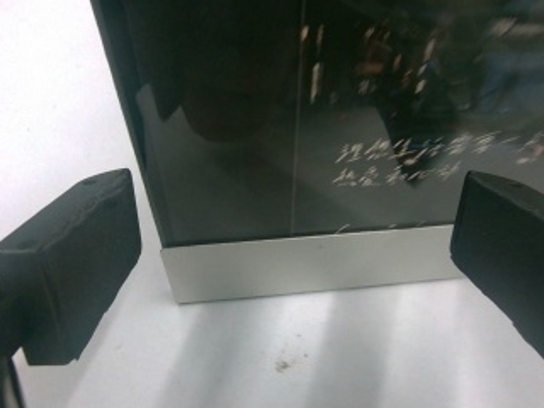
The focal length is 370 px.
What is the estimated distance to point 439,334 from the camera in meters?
0.12

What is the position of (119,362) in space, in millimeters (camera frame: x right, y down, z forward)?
(-48, 50, 116)

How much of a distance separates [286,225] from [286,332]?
46 mm

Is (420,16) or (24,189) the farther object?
(24,189)

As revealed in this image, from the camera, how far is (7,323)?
5.8 cm

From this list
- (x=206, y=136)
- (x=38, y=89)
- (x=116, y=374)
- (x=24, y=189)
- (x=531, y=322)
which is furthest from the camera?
(x=38, y=89)

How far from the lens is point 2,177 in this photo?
15.4cm

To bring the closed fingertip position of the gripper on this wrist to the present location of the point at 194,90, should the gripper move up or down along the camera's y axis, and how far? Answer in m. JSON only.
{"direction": "up", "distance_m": 0.020}

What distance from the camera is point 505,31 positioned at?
0.261 feet

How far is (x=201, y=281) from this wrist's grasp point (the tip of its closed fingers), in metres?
0.04

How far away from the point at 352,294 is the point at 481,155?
0.07m

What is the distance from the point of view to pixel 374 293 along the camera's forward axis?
0.430ft

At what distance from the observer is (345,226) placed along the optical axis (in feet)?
0.33

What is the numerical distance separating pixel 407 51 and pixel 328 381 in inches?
3.78

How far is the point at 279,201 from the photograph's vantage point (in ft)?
0.30

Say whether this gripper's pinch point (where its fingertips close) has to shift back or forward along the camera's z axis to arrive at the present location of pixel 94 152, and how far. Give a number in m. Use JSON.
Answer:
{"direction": "forward", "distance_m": 0.055}

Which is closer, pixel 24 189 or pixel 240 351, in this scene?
pixel 240 351

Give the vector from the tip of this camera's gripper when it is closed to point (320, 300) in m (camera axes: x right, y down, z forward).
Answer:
(0.012, 0.038, 0.021)

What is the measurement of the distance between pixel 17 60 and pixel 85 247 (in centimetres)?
18.2

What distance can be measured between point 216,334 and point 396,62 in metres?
0.10

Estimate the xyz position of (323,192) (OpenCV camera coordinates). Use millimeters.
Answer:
(13, -3, 90)

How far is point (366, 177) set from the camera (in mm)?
89

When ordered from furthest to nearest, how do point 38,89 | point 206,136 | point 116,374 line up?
1. point 38,89
2. point 116,374
3. point 206,136

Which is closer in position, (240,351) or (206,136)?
(206,136)

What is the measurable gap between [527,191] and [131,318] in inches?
4.66

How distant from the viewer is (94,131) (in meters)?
0.17

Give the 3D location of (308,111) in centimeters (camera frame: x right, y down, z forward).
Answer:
(0.8, -2.1, 8.2)
